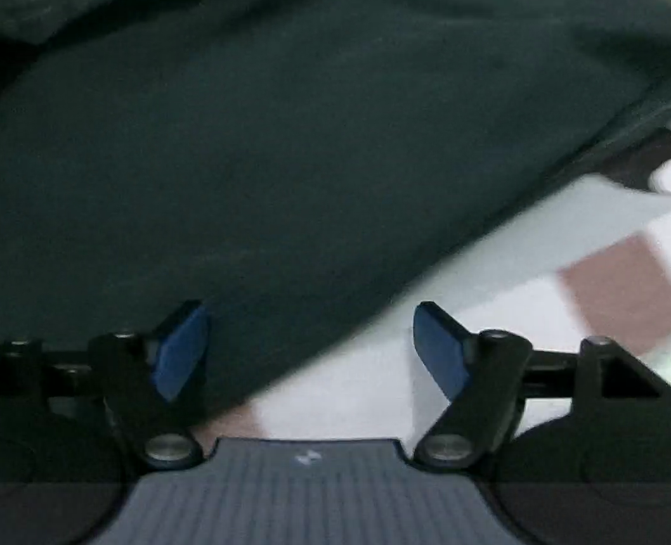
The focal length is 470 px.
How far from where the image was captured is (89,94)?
21.8 cm

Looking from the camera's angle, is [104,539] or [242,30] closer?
[104,539]

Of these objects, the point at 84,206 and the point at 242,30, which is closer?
the point at 84,206

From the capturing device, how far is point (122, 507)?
0.170 feet

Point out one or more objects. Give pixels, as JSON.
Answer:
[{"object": "dark green garment", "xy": [238, 139]}, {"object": "checked bedsheet", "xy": [612, 291]}]

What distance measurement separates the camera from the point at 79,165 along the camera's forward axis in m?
0.203

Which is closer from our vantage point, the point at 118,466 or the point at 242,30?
the point at 118,466

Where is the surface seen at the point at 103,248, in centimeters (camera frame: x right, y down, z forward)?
(-10.0, -0.8, 18.8)

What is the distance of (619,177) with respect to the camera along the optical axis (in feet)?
0.763

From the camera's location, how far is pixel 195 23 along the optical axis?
235 millimetres

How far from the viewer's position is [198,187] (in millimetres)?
203

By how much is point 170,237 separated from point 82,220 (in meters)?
0.045

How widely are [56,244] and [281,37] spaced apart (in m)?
0.163

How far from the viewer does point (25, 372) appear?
8.2 cm

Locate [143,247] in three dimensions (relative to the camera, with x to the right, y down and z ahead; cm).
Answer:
(-8.1, -0.9, 18.9)

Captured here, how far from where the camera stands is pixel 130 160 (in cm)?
20.7

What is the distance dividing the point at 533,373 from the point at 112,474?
3.39 inches

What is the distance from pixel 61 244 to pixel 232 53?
13.6 centimetres
